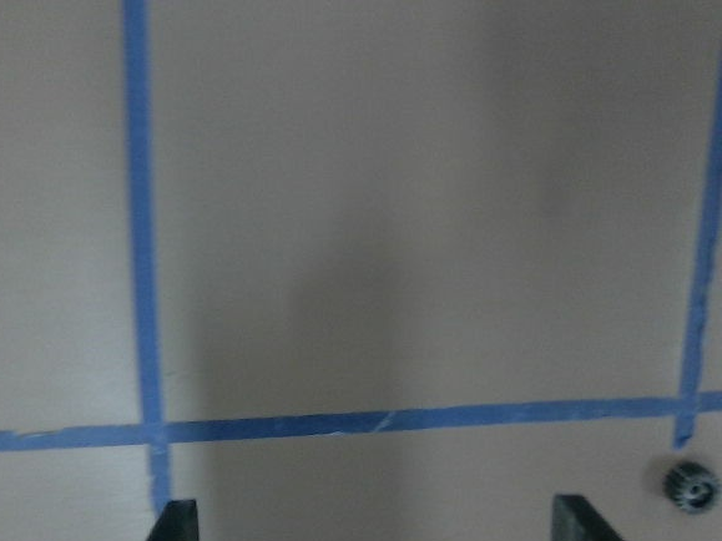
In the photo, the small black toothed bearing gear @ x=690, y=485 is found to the right of the gripper.
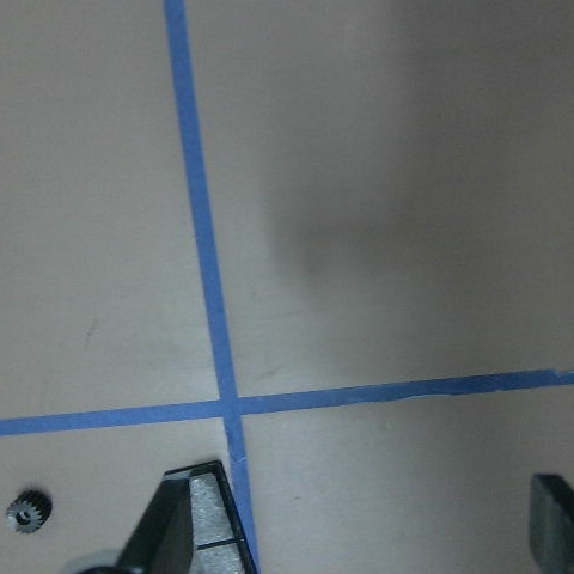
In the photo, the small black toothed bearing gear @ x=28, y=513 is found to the left of the gripper.
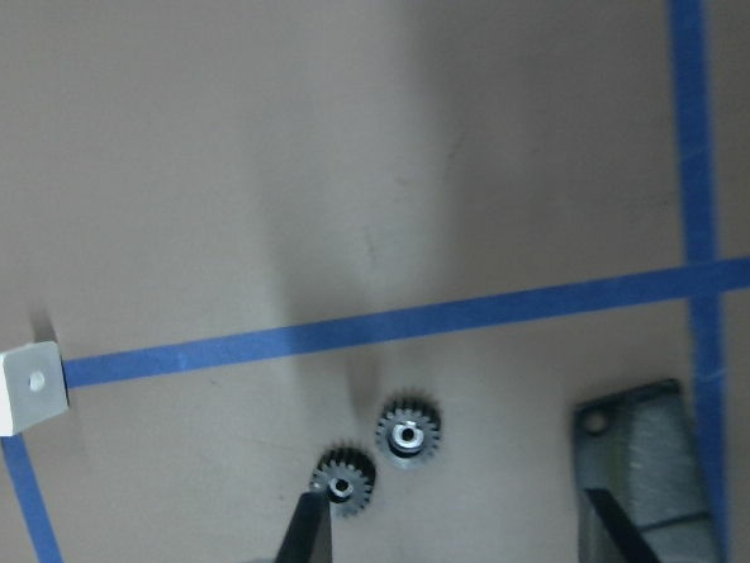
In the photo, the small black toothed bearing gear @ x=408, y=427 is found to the left of the gripper.
